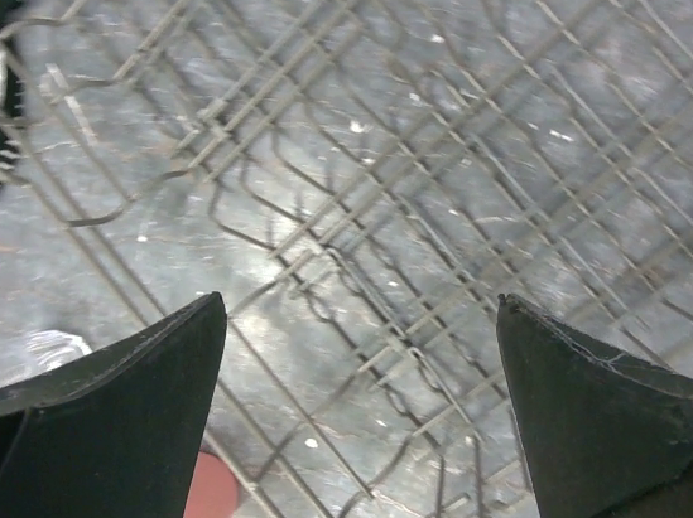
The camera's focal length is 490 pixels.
- 70 centimetres: is the spot at pixel (567, 298) farther than that from the camera?
= No.
- Tell me if the spot at pixel (328, 203) is nearer to the camera than 49 centimetres.
= Yes.
- Please tell me the depth of the spot at pixel (657, 178) as seen from the camera. [centimetres]
= 28.2
